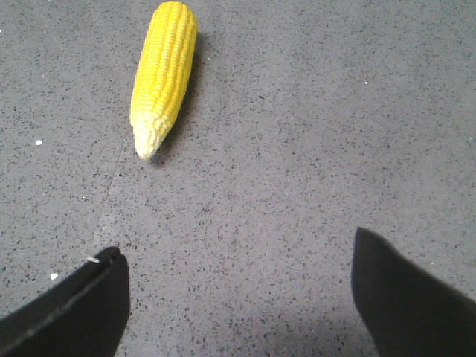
### How far in front of the end effector tip, along its axis, is the corn?
23.7 centimeters

### The corn is the target. How far do I shift sideways and vertically to align?
left: 6.8 centimeters, up: 4.1 centimeters

